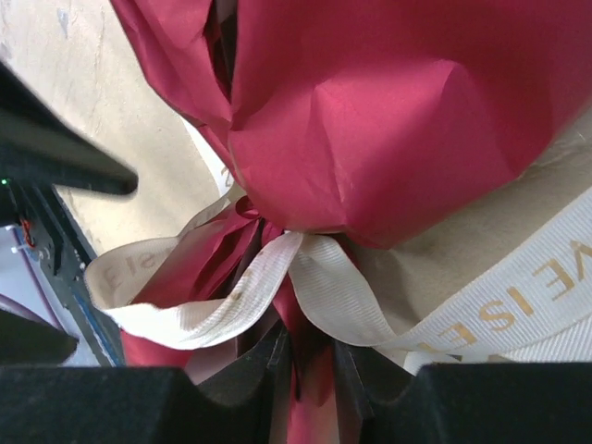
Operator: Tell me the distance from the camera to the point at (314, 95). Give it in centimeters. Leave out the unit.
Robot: 8.4
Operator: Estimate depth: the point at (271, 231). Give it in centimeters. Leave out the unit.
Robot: 13.2
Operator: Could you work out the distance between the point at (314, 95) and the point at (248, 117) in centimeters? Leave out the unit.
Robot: 1.8
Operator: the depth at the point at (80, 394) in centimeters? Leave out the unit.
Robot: 3.3
